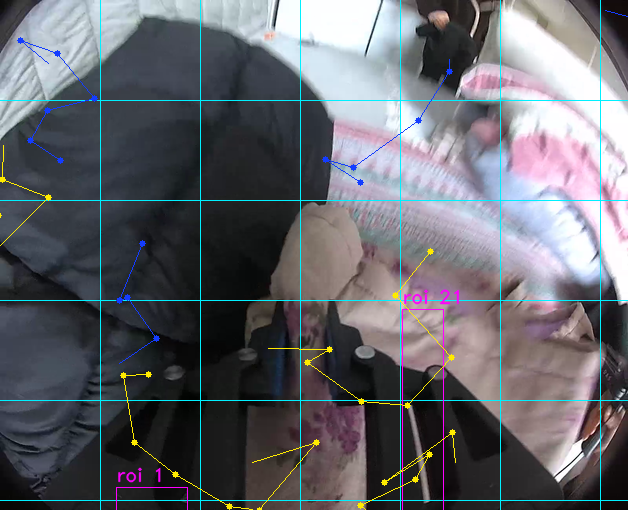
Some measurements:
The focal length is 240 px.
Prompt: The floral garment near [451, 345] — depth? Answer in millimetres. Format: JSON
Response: {"estimate_mm": 195}

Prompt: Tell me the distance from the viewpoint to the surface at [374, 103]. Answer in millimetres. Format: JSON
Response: {"estimate_mm": 503}

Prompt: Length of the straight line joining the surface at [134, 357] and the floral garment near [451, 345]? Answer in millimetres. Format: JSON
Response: {"estimate_mm": 265}

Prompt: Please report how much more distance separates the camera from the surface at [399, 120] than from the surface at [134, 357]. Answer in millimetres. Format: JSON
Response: {"estimate_mm": 361}

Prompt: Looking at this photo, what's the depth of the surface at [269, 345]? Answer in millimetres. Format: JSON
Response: {"estimate_mm": 85}

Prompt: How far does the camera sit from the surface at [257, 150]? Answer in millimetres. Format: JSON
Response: {"estimate_mm": 193}

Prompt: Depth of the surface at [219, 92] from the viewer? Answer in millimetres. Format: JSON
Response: {"estimate_mm": 174}

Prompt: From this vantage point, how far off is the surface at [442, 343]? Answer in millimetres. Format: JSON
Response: {"estimate_mm": 194}

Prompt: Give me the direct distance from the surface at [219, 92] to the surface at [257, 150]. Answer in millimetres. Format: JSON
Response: {"estimate_mm": 72}

